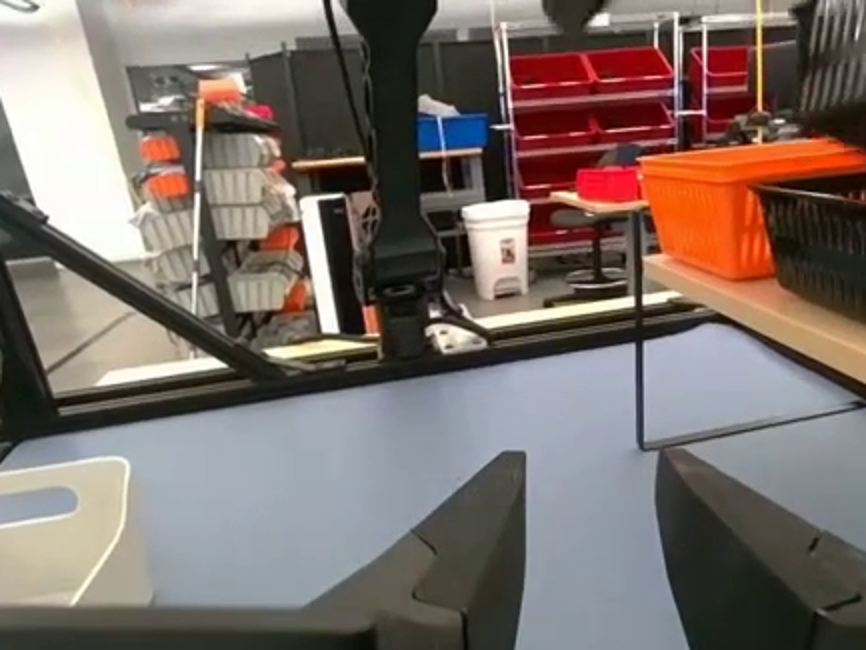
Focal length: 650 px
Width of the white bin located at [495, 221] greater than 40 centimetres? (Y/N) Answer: N
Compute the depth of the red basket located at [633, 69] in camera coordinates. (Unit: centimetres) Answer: 365.6 centimetres
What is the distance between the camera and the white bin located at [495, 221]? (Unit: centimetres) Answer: 354.0 centimetres
